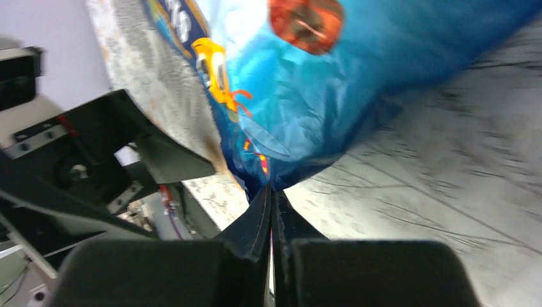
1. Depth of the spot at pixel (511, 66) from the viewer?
78 mm.
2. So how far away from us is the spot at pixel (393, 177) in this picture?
121 mm.
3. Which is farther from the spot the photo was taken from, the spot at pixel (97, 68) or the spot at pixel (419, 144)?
The spot at pixel (97, 68).
